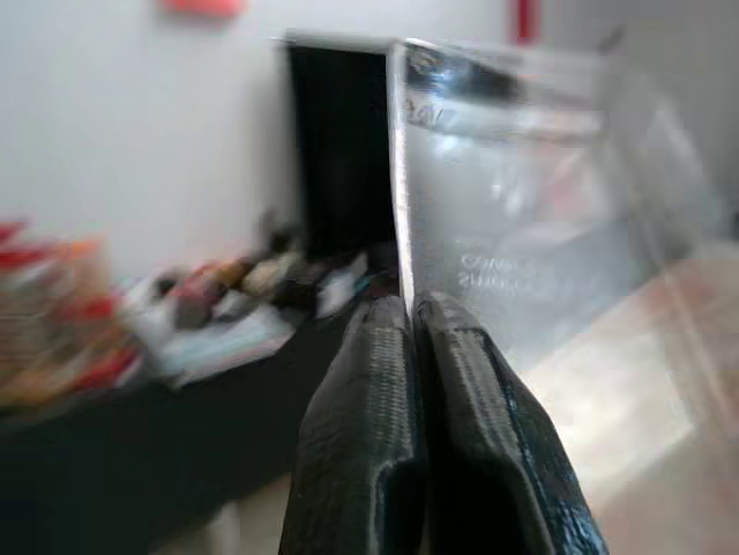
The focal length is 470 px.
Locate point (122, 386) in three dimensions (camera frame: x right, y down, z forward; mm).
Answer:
(-433, 204, 818)

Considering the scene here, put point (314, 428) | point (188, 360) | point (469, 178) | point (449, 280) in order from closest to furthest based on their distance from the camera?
point (314, 428) < point (449, 280) < point (469, 178) < point (188, 360)

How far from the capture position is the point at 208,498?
91.2 cm

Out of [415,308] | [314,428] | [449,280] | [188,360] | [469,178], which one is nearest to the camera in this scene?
[314,428]

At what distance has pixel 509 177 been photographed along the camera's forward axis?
0.152 meters

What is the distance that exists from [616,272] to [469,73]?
0.248 feet

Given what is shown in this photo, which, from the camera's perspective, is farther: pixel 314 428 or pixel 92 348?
pixel 92 348

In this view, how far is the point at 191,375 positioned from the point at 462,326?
84.3 cm

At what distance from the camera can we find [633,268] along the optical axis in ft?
0.450

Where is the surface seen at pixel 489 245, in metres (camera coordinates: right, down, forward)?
(0.035, -0.008, 0.136)

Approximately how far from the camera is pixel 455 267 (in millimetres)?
127

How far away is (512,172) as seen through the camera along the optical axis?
153 millimetres

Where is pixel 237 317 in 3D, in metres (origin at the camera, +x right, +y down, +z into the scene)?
(-0.259, 0.090, 0.921)

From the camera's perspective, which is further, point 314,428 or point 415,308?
point 415,308

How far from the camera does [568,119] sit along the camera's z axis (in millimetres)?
157

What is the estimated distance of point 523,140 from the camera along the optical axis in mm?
157

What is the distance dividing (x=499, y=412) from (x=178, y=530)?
40.57 inches

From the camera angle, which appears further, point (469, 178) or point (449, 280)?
point (469, 178)

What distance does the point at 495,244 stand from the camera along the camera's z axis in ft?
0.451

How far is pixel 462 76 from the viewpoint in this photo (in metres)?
0.147

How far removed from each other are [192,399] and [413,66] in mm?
849

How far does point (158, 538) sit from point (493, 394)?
3.379 ft
